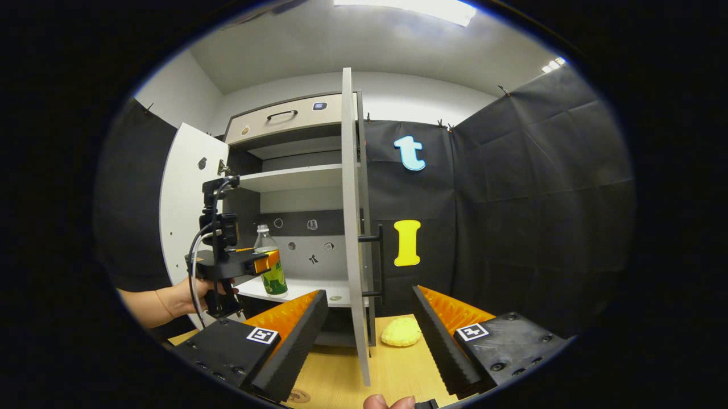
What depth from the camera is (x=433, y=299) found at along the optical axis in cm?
11.1

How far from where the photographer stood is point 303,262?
2.536ft

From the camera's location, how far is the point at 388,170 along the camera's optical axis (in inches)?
43.70

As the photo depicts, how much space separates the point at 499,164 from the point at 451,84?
2489mm

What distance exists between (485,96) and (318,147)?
11.019 feet

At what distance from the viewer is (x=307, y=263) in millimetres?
773

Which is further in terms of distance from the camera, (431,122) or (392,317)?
(431,122)

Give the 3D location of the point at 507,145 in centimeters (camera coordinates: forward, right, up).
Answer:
(69.7, 75.6, 38.6)

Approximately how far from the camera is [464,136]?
3.404 ft

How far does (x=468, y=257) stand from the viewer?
38.25 inches

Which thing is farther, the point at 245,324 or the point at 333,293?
the point at 333,293

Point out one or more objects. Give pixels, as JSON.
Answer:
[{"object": "wooden worktop", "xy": [340, 374]}]

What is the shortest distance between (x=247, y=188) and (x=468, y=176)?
4.005 ft

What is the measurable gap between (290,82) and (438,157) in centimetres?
241.4

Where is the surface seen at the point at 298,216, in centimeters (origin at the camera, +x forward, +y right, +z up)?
(79.0, -30.2, -3.7)

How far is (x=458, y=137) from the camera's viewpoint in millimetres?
1093

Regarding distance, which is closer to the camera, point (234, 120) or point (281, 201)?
point (234, 120)

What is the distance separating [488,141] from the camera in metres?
0.832
